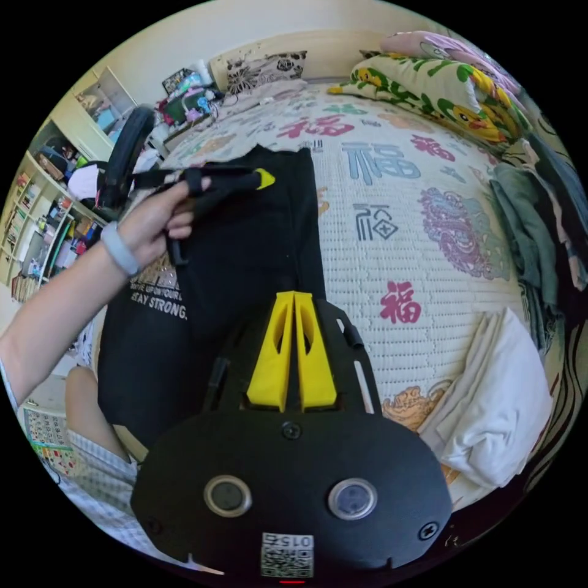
Q: Please report the distance between the lens and the spot at 218,260. In cm, please.
A: Roughly 22.4 centimetres from the viewpoint.
Q: Next, the distance between the spot at 416,171 and the spot at 421,268. In cm, please.
A: 22.2 centimetres
Q: Camera-to-spot at 416,171 range? In cm, please.
A: Its depth is about 21.9 centimetres.
Q: Is the spot at 421,268 more than 9 centimetres from where the picture was taken?
A: Yes
Q: From where this photo was taken, how far away is the spot at 169,231? In cm, please.
A: 18.6 centimetres from the camera.
Q: From the camera's viewpoint, is the spot at 161,201 closer in than the spot at 198,299?
A: Yes
Q: Tell me how far into the scene the spot at 141,352 sits, measured from the camera. In cm, please.
A: 22.9 centimetres.
